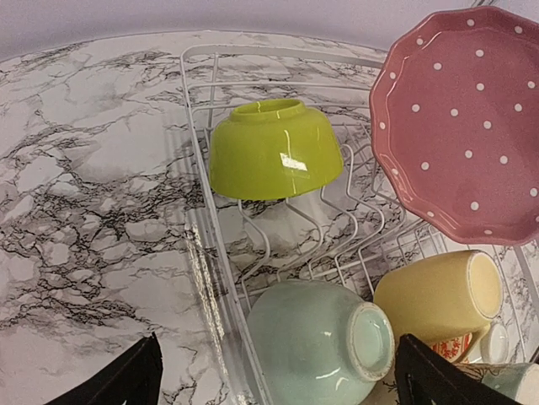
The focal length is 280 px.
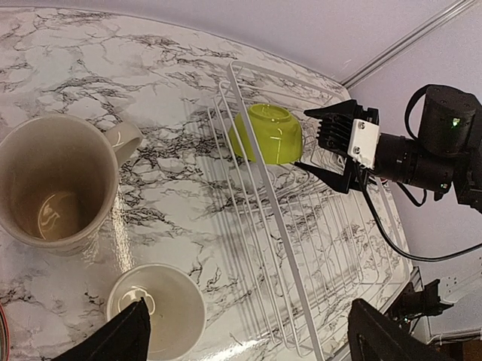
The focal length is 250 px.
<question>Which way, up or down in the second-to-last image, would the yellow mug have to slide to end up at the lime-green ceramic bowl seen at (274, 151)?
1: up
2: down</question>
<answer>1</answer>
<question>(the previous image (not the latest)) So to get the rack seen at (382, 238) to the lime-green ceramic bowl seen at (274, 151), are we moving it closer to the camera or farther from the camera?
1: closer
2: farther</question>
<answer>1</answer>
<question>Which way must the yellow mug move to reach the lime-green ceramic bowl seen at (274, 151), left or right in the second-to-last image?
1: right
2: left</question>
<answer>2</answer>
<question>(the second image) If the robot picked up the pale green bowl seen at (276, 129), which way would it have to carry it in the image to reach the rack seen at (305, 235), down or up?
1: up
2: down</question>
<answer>2</answer>
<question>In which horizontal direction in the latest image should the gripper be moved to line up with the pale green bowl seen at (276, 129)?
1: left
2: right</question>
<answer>2</answer>
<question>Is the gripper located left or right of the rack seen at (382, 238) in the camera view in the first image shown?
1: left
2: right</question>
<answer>1</answer>
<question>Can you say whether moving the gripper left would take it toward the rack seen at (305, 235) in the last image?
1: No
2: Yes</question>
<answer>1</answer>
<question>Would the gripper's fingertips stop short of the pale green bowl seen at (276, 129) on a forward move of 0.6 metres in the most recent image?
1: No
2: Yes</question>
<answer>1</answer>
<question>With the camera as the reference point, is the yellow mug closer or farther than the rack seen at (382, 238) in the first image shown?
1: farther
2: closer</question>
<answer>2</answer>
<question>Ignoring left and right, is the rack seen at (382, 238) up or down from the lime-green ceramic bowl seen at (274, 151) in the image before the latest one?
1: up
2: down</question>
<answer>2</answer>
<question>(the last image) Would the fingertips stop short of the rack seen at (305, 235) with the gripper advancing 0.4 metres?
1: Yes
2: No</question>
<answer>2</answer>
